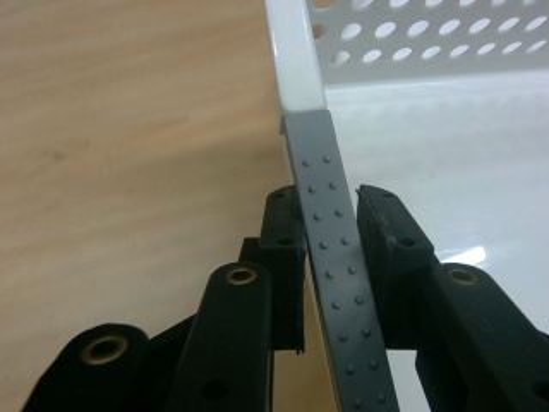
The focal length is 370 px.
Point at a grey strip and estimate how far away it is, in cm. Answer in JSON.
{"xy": [357, 351], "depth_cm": 7.3}
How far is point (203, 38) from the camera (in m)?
0.334
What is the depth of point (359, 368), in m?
0.072
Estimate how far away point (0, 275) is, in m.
0.215
